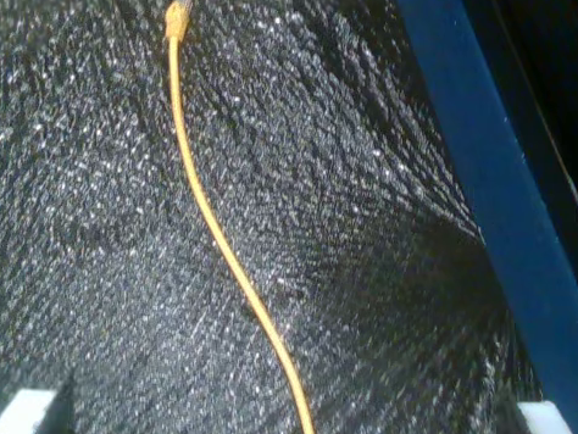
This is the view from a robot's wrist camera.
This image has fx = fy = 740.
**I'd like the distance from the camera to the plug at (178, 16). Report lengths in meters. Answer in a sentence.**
Along the camera's viewing axis, the plug at (178, 16) is 0.549 meters out.

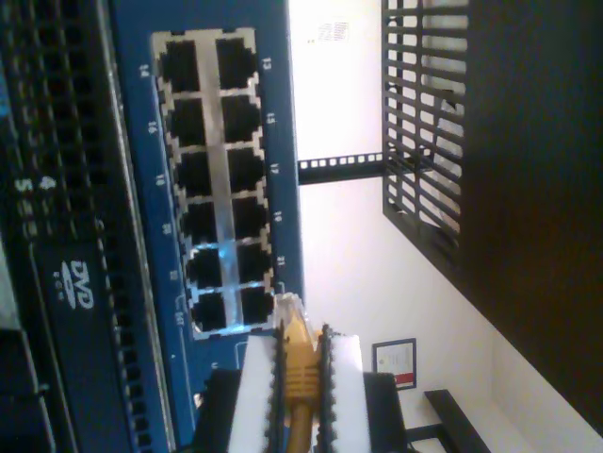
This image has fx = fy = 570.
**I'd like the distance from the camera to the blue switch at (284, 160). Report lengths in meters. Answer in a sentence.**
Along the camera's viewing axis, the blue switch at (284, 160) is 0.160 meters out.

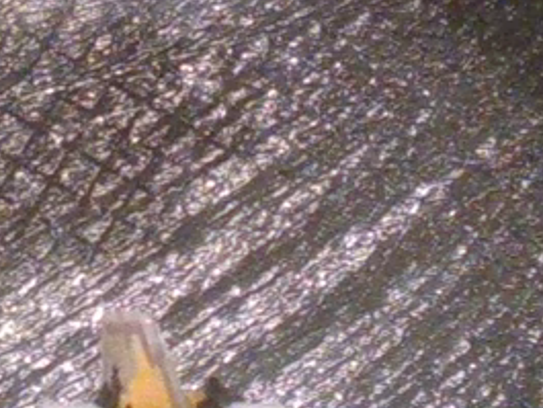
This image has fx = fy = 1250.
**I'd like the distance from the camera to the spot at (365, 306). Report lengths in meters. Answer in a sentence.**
Along the camera's viewing axis, the spot at (365, 306) is 0.307 meters out.

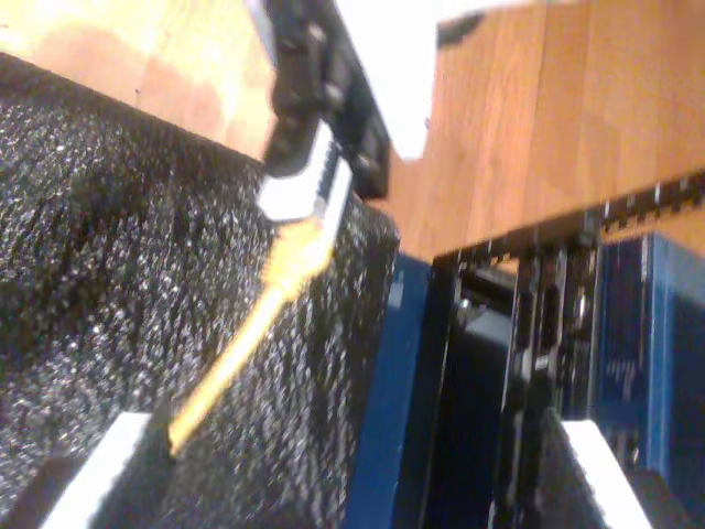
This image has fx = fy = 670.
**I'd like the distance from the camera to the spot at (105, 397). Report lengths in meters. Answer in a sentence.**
Along the camera's viewing axis, the spot at (105, 397) is 0.471 meters out.

